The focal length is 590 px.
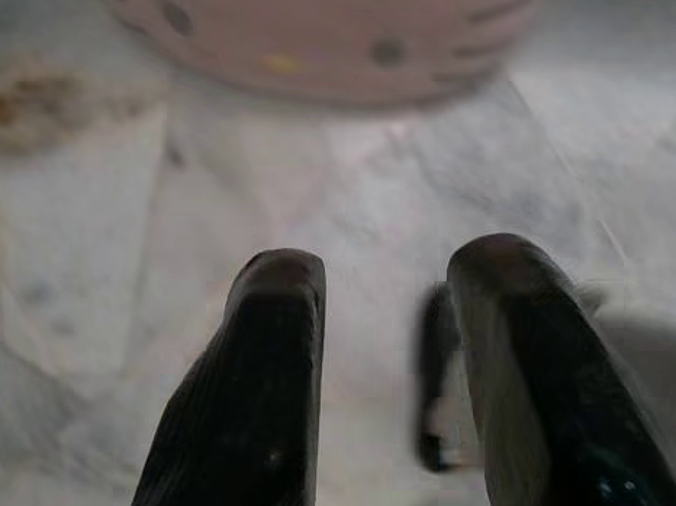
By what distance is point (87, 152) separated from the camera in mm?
658

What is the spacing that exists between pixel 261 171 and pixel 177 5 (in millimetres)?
200

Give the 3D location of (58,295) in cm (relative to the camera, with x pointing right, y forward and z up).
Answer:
(-31.0, 65.9, -4.7)

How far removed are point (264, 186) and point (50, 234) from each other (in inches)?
9.75

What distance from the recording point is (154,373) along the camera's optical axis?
0.651 meters

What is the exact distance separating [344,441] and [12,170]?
0.478 meters

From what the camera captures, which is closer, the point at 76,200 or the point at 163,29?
the point at 163,29

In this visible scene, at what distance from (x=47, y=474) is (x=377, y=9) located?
59.9 centimetres

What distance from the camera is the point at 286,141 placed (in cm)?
63.9

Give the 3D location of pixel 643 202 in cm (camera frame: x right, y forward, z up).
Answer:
(32.5, 61.6, 5.4)

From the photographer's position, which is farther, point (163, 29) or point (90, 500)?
point (90, 500)

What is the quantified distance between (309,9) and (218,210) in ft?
0.853

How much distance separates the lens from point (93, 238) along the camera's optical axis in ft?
2.154

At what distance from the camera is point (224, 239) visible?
2.117 ft

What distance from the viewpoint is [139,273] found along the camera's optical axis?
0.652 meters

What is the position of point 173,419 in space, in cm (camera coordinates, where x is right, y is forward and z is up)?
(-1.7, 6.2, -1.7)

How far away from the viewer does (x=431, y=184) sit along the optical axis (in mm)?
630

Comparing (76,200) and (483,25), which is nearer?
(483,25)

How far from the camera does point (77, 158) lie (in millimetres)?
659

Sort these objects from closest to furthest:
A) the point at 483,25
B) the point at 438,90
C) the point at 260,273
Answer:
the point at 260,273 < the point at 483,25 < the point at 438,90

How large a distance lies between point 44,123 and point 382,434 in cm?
51.0

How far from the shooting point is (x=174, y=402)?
0.065m

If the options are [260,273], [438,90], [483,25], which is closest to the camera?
[260,273]
